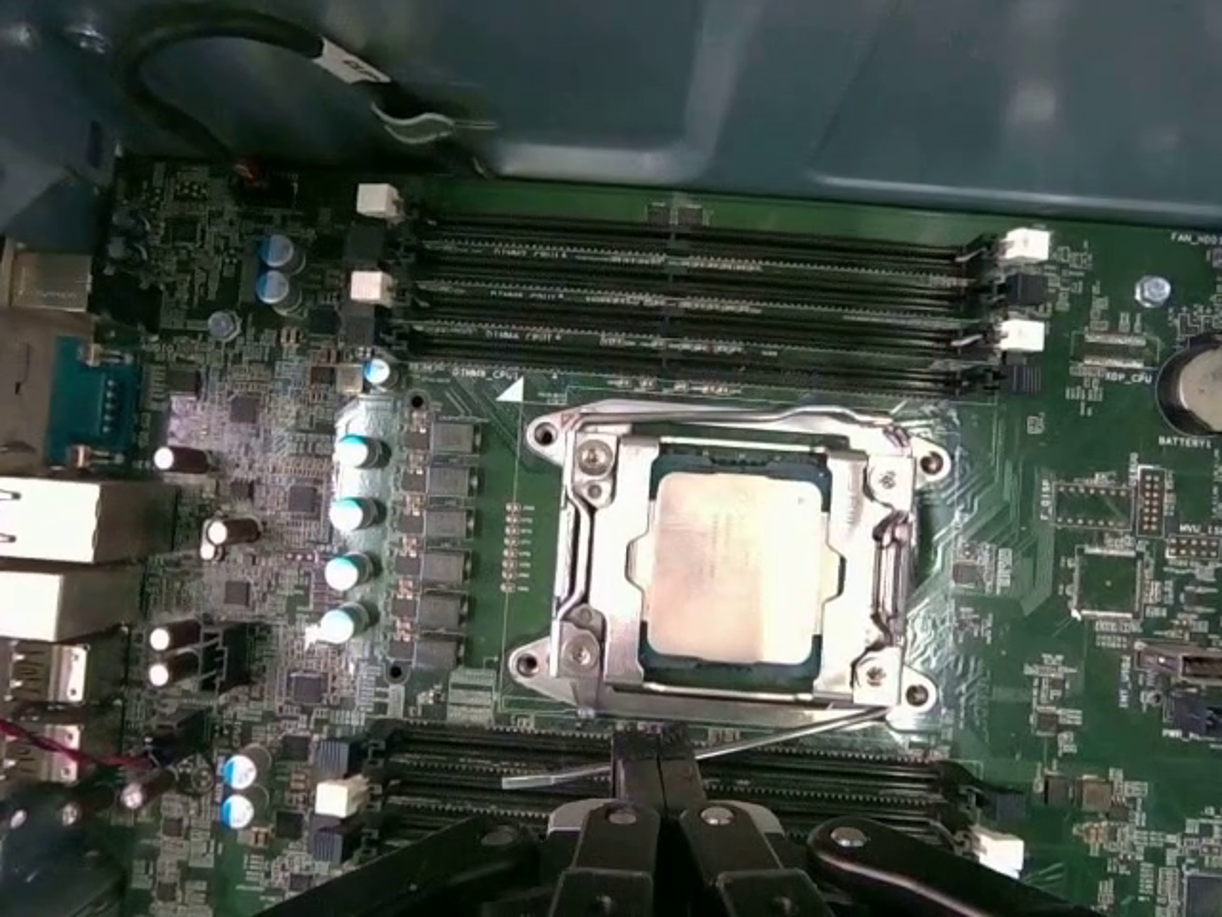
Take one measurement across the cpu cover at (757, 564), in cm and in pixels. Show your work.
Physical span ≈ 8.2 cm
Edges: (559, 550), (907, 575)
Span in the image = √((907 − 559)² + (575 − 550)²) = 349 px
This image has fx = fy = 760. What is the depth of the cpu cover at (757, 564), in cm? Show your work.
Depth = focal length × physical span / span in the image = 760 × 8.2 / 349 = 17.9 cm
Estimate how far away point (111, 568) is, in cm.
17.2
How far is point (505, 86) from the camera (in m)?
0.15
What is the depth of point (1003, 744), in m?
0.18
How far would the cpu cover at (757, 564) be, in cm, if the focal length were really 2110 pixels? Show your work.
Depth = focal length × physical span / span in the image = 2110 × 8.2 / 349 = 49.6 cm
